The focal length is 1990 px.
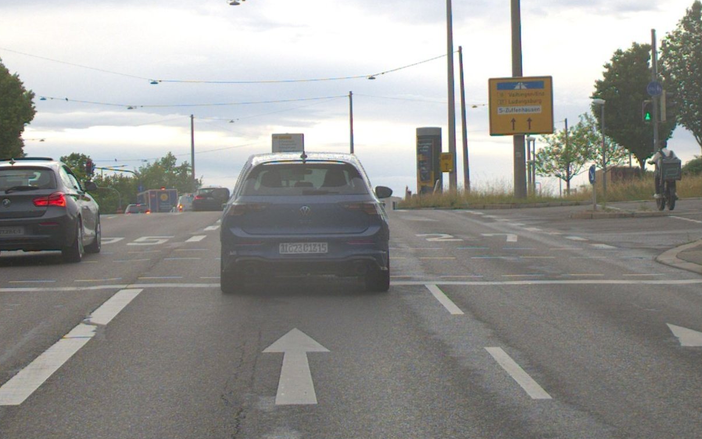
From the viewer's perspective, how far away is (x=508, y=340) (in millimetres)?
15641

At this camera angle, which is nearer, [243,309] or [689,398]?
[689,398]

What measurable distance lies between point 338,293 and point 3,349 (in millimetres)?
5973

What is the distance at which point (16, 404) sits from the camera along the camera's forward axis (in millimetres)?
11759

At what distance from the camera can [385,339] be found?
51.9 ft

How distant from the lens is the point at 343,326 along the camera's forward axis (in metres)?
17.1

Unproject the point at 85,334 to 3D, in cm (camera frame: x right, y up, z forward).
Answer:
(-220, -94, 1645)

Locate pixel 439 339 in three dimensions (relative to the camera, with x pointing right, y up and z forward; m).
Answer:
(0.70, -0.94, 15.81)

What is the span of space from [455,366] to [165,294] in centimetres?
739

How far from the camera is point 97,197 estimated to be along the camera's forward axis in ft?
91.9

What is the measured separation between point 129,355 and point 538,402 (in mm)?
4061

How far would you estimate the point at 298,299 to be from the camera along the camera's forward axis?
65.6 ft

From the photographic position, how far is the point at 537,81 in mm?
62440

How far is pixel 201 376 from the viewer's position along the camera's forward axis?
13198mm

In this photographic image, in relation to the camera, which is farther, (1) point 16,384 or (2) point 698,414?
(1) point 16,384

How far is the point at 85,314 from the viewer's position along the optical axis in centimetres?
1852

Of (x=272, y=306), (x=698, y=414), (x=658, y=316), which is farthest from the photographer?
(x=272, y=306)

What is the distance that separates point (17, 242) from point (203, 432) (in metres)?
15.4

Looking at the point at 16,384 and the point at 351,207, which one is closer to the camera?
the point at 16,384

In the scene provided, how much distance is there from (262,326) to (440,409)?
5.68 meters

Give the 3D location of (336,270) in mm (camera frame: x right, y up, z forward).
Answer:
(-138, -488, 19336)

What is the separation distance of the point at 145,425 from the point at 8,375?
2.71 metres

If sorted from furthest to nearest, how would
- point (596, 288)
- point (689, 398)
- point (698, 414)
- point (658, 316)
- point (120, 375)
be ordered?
1. point (596, 288)
2. point (658, 316)
3. point (120, 375)
4. point (689, 398)
5. point (698, 414)
